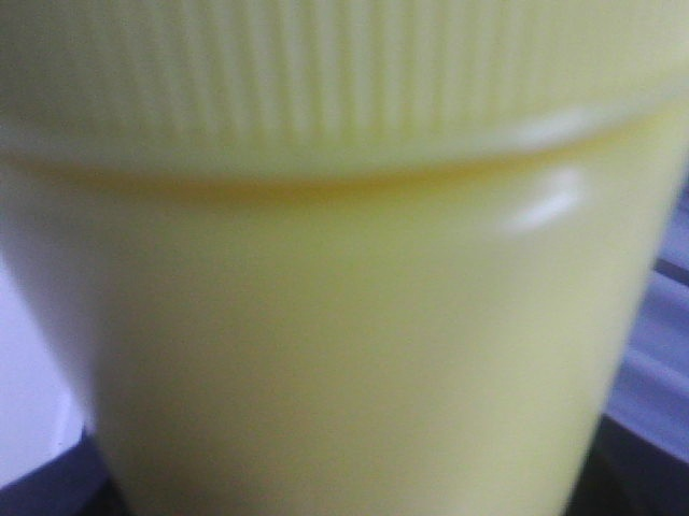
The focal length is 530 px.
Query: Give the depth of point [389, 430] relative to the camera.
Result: around 75 mm
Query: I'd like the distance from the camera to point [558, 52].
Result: around 199 mm
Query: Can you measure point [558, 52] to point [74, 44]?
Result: around 167 mm
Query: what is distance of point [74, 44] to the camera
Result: around 103 mm
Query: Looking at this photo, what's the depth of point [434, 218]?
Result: around 127 mm
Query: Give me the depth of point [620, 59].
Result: around 224 mm
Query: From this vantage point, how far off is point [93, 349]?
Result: around 74 mm
